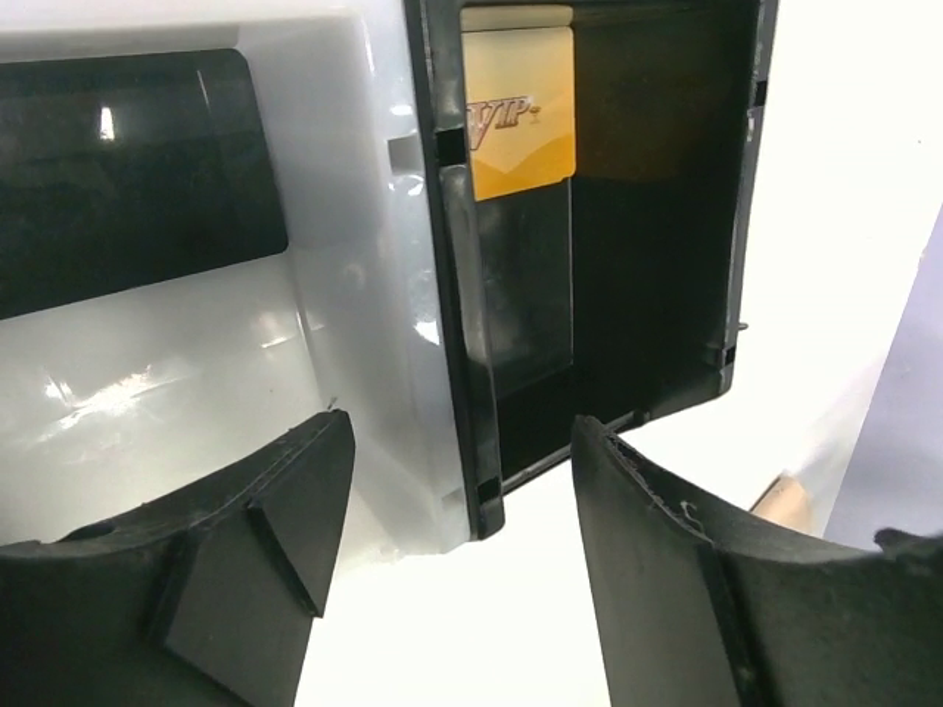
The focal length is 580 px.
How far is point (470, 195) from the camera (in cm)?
12.5
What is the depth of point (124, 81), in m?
0.139
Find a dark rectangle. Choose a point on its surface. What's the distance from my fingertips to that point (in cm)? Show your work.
Where the fingertips would meet: at (456, 423), depth: about 15.0 cm
Dark rectangle: at (139, 180), depth: about 14.7 cm
Forward = object depth - fingertip depth = 14.7 - 15.0 = -0.3 cm
Right of the fingertips: about -8.2 cm
Down from the fingertips: about -6.3 cm
Total distance = sqrt(forward^2 + right^2 + down^2) = sqrt((-0.3)^2 + (-8.2)^2 + (-6.3)^2) = 10.3 cm
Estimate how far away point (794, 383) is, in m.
0.430
